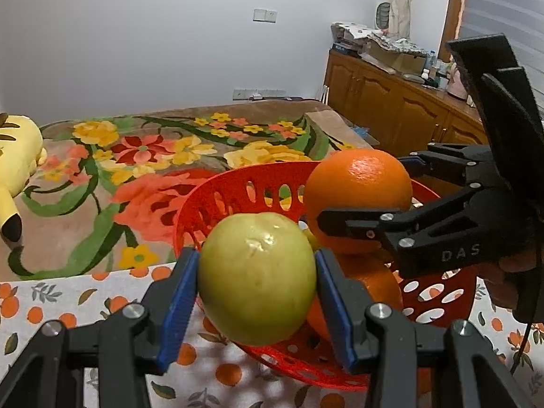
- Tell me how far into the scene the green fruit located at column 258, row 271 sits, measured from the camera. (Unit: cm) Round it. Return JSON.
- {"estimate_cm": 9}
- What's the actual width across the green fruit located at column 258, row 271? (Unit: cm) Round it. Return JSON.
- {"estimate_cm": 4}
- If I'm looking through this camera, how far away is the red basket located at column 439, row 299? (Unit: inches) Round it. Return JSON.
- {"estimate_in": 7}
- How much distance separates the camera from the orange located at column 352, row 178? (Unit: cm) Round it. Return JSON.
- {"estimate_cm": 18}
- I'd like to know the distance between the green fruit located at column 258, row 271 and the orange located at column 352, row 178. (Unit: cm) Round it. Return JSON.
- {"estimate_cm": 11}
